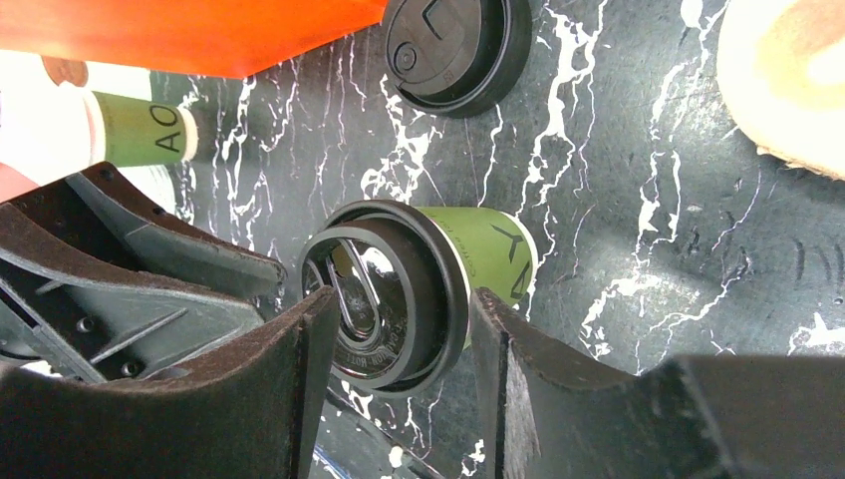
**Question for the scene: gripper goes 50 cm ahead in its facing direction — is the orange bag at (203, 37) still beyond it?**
No

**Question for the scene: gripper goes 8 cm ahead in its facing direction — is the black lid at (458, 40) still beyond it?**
Yes

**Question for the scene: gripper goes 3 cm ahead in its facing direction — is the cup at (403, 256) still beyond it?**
No

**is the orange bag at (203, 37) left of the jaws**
Yes

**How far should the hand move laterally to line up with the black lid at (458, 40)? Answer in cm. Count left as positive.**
-2.9

